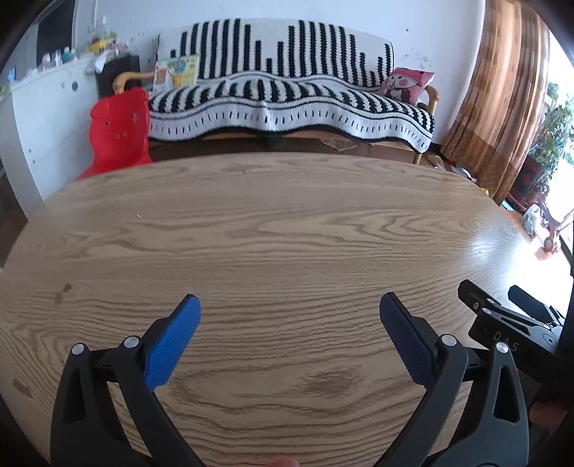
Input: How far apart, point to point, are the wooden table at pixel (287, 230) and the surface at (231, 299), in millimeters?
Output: It's about 106 millimeters.
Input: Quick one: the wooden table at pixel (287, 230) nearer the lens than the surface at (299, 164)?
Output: Yes.
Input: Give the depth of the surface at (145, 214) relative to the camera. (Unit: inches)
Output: I'd estimate 10.1 inches.
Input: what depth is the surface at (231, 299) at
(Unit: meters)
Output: Maybe 0.190 meters.
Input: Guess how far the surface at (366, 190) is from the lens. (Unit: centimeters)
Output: 33.2 centimeters or so.
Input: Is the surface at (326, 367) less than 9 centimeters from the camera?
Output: No.
